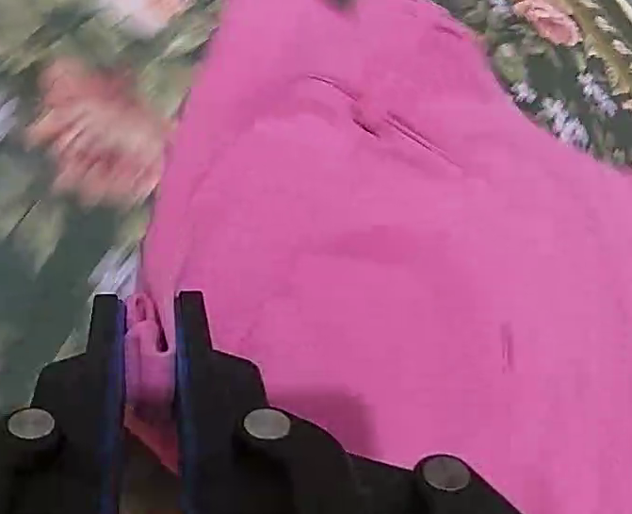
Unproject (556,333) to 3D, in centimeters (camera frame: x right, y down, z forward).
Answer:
(7.2, 2.4, 16.1)

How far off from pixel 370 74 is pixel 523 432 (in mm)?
113

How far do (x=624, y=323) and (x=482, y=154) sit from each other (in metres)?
0.076

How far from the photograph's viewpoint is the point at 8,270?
14.9 centimetres

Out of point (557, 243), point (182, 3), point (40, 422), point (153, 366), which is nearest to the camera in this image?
point (40, 422)

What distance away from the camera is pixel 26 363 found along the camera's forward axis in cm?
13.8

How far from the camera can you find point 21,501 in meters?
0.063

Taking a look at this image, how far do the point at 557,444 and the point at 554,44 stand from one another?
0.750 feet

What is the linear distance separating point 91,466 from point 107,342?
31 mm

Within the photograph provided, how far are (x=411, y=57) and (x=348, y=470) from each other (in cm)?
14.4

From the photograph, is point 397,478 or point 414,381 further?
point 414,381

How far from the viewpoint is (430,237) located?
154mm

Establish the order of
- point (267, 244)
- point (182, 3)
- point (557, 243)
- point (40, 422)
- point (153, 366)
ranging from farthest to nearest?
point (182, 3) → point (557, 243) → point (267, 244) → point (153, 366) → point (40, 422)

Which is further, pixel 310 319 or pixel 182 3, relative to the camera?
pixel 182 3

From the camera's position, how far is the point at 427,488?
0.069m

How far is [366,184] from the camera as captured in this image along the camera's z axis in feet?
0.508

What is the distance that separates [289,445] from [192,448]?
14mm

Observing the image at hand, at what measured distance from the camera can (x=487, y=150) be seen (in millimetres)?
177

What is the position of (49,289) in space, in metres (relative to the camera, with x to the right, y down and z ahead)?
(-0.075, 0.011, 0.152)

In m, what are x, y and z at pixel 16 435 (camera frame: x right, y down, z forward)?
(-0.038, 0.025, 0.068)

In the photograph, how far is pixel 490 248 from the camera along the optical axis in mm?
161

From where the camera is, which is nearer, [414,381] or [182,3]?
[414,381]

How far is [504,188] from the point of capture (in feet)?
0.568
